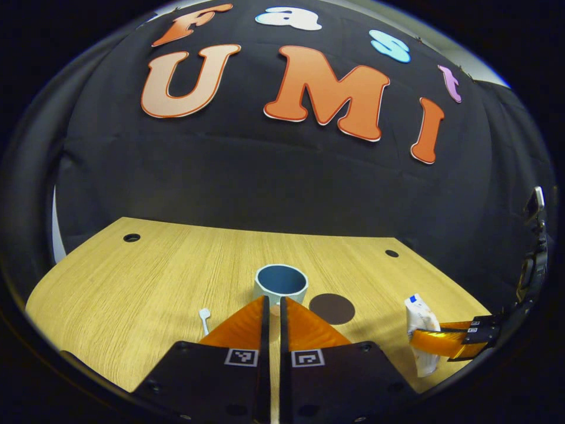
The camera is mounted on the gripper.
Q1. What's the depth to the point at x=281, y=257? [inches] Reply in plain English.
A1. The estimated depth of the point at x=281, y=257 from the camera is 20.7 in.

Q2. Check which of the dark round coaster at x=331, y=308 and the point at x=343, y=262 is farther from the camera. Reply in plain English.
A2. In terms of distance to the camera, between the dark round coaster at x=331, y=308 and the point at x=343, y=262 the larger belongs to the point at x=343, y=262.

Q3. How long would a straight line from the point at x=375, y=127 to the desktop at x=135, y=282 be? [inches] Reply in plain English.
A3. Between the point at x=375, y=127 and the desktop at x=135, y=282, the distance is 32.4 in.

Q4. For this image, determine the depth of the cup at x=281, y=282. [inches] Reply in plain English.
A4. The camera sees the cup at x=281, y=282 at a depth of 12.4 in.

